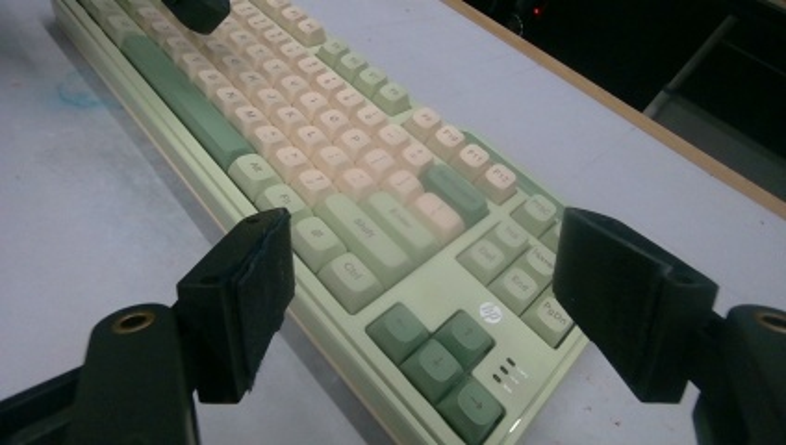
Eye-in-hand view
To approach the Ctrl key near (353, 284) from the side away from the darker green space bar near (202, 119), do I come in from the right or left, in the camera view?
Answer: right
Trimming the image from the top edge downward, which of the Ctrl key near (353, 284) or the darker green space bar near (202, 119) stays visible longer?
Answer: the Ctrl key
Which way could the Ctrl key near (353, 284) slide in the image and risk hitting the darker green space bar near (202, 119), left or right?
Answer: left
